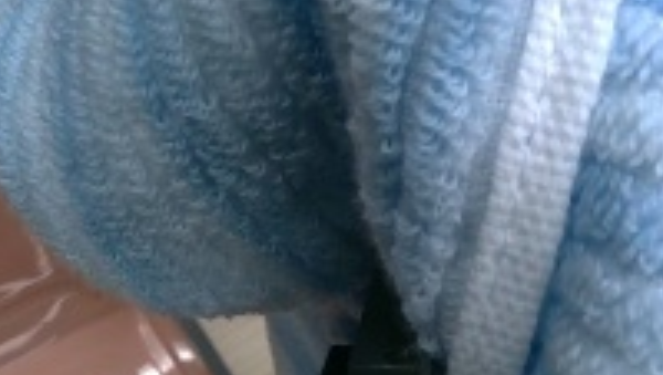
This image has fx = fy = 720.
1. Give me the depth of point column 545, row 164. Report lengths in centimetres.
6.6 centimeters.
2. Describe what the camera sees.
Folds of light blue terry cloth fill most of the close-up view, with a pale woven band running down the right side. A glossy reddish-brown surface shows at the bottom left. There is a dark gap between the folds near the bottom, with something black at the lower edge.
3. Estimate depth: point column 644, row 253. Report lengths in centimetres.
6.2 centimeters.
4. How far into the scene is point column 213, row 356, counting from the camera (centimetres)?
30.6 centimeters.
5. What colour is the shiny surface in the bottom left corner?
Reddish brown.
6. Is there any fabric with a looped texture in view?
Yes, looped fabric fills most of the view.
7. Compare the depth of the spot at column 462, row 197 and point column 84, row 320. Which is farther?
Point column 84, row 320.
